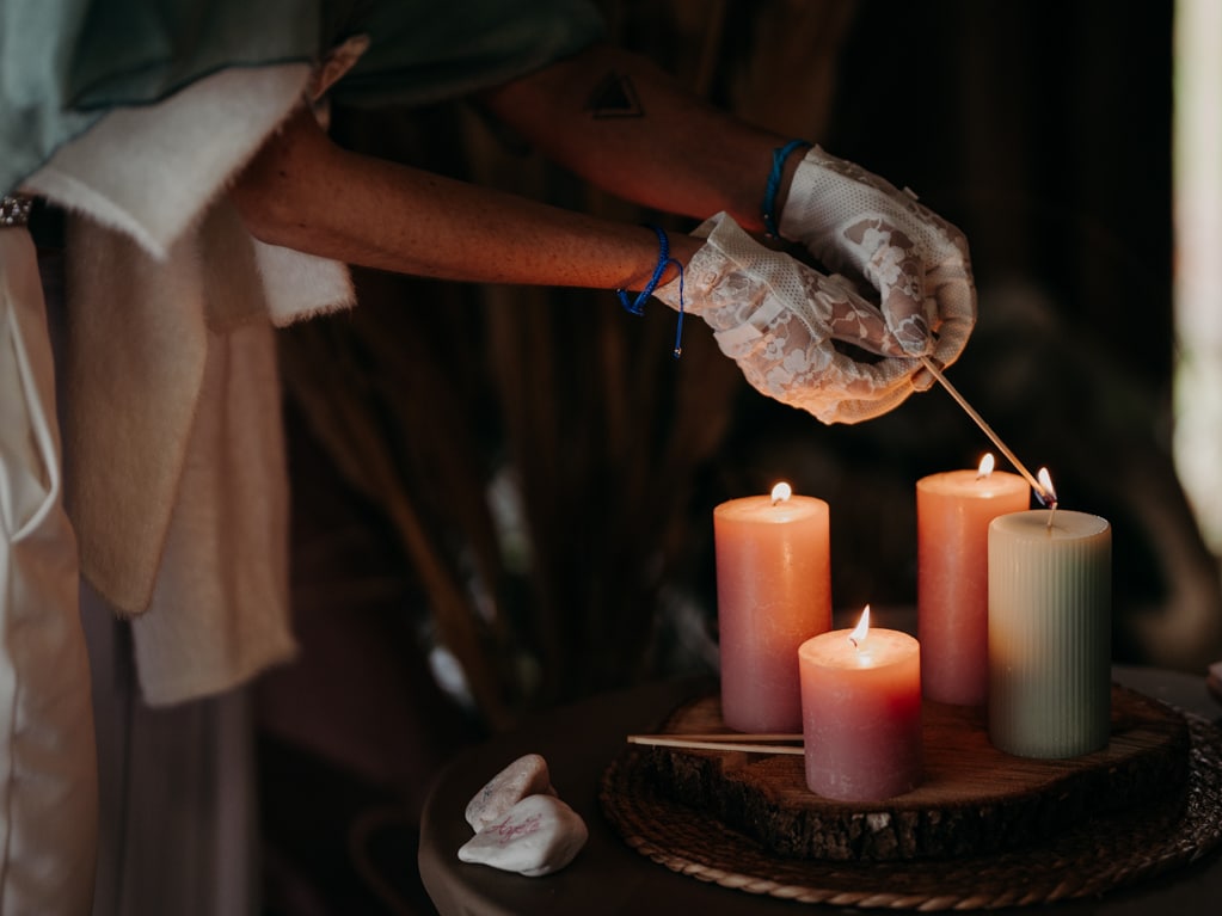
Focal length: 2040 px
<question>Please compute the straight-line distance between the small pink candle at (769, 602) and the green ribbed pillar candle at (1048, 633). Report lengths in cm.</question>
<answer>~15.8 cm</answer>
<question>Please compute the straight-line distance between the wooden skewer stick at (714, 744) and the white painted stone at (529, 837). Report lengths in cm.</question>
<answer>~12.6 cm</answer>
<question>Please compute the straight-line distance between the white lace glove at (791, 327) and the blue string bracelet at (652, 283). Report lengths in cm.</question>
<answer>~8.5 cm</answer>
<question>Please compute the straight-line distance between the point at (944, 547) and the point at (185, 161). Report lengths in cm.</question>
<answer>~46.9 cm</answer>
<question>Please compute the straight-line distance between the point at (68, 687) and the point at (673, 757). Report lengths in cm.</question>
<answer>~33.0 cm</answer>
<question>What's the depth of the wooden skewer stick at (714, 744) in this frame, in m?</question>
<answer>~1.124 m</answer>
